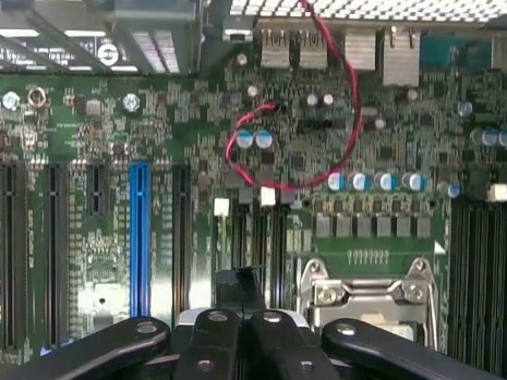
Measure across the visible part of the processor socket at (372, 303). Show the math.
Physical size ~ 7.3 cm
Opposite edges: (297, 303), (437, 303)
Size in the image = 437 - 297 = 140 px
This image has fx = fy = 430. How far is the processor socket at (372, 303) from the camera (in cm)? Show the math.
Distance = focal length * physical size / size in the image = 430 * 7.3 / 140 = 22.4 cm
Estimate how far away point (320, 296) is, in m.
0.21
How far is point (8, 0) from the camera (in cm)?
10.3
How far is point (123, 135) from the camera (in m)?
0.21
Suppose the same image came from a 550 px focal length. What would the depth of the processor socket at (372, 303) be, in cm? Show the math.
Distance = focal length * physical size / size in the image = 550 * 7.3 / 140 = 28.7 cm
